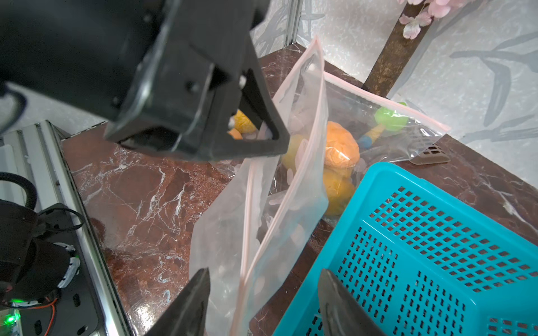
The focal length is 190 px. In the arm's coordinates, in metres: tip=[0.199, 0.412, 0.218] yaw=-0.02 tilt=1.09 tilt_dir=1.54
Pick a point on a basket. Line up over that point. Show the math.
Basket: at (440, 272)
Where the gripper would land: (258, 301)
Error right in the image ≈ 0.276 m
Error up in the image ≈ 0.039 m
Image right, in the arm's axes = (cos(yaw), sin(yaw)) = (cos(-0.02), sin(-0.02)) = (1.000, -0.020)
Image up, in the arm's axes = (-sin(yaw), cos(yaw)) = (0.020, 1.000)
Move = error right × image right + error up × image up = 0.276 × (1.000, -0.020) + 0.039 × (0.020, 1.000) = (0.277, 0.033) m
Target = tip + move = (0.199, 0.412) + (0.277, 0.033) = (0.476, 0.445) m
Distance to move = √(0.277² + 0.033²) = 0.279 m
Lined up before moving (within 0.02 m)? 0.279 ≥ 0.02, so no
